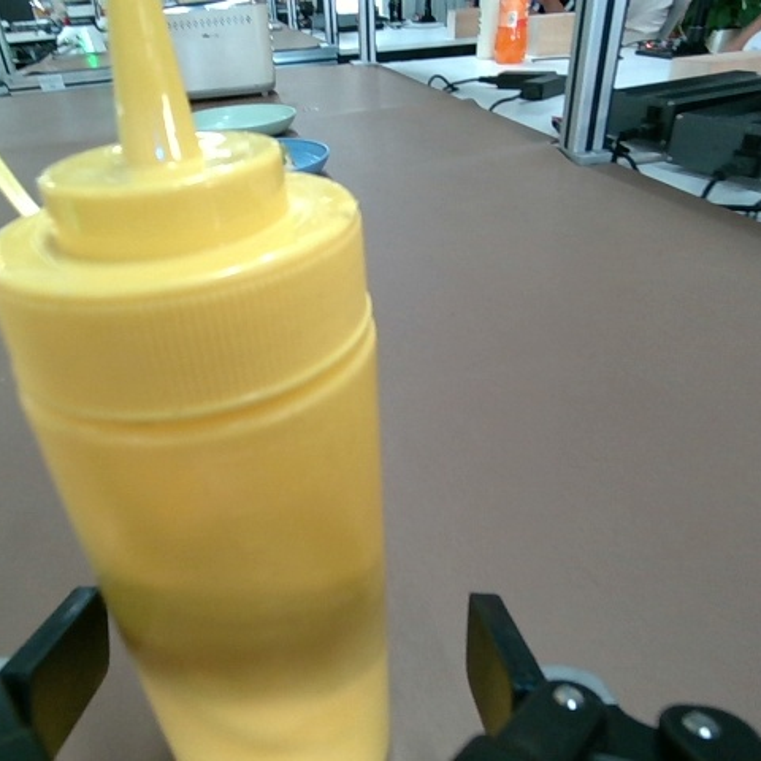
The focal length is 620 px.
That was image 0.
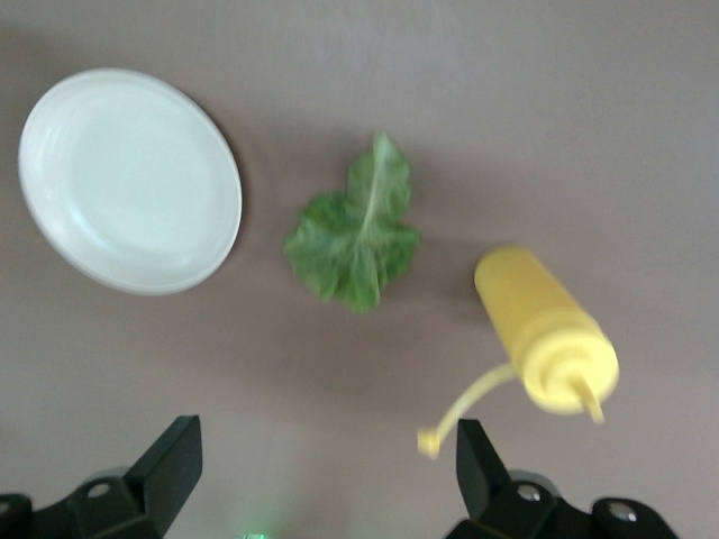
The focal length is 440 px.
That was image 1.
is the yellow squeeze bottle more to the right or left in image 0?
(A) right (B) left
B
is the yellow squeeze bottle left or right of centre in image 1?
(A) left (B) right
B
